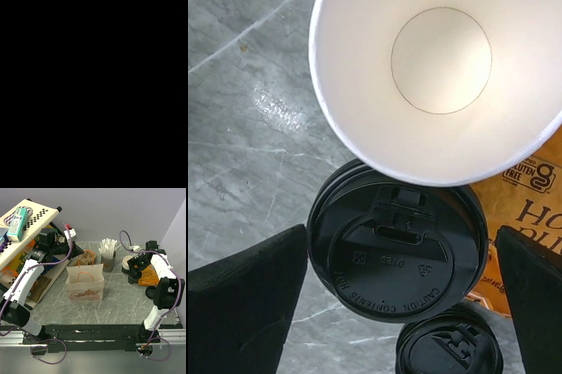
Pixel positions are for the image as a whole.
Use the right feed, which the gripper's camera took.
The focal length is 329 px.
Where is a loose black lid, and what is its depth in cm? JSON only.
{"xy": [449, 360], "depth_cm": 29.0}
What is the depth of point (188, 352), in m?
0.071
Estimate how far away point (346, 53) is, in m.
0.123
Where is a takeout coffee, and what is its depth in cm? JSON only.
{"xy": [399, 252], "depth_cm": 15.4}
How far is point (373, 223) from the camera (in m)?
0.148
